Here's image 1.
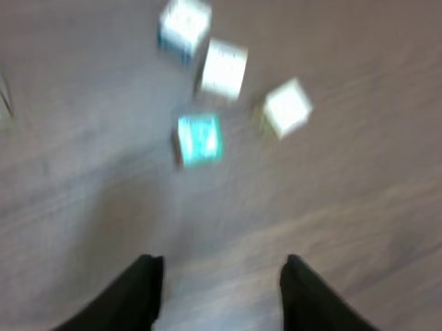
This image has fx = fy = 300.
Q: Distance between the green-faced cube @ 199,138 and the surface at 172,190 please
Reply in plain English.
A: About 52 mm.
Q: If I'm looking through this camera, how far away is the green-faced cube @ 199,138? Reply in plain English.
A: About 218 mm.
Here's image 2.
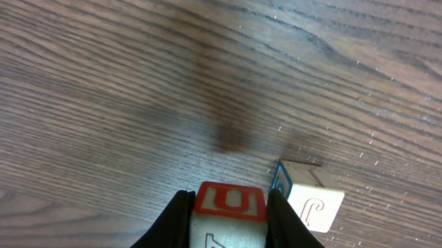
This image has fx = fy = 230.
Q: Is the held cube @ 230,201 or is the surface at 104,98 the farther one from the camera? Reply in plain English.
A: The surface at 104,98 is the more distant one.
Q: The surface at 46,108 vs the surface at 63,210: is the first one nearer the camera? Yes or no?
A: Yes.
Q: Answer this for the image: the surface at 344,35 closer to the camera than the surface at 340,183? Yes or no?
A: Yes.
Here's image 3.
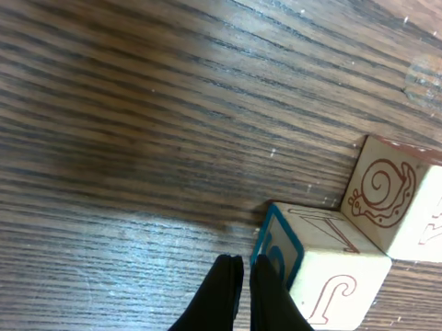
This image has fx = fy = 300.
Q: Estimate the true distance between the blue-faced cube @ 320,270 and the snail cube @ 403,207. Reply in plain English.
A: approx 30 mm
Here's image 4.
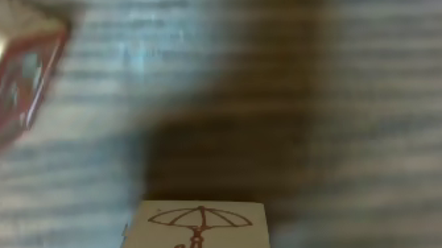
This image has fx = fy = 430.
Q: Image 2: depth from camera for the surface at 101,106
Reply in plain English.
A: Looks like 137 mm.
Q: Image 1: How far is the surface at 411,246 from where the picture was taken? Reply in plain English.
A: 297 mm, roughly.
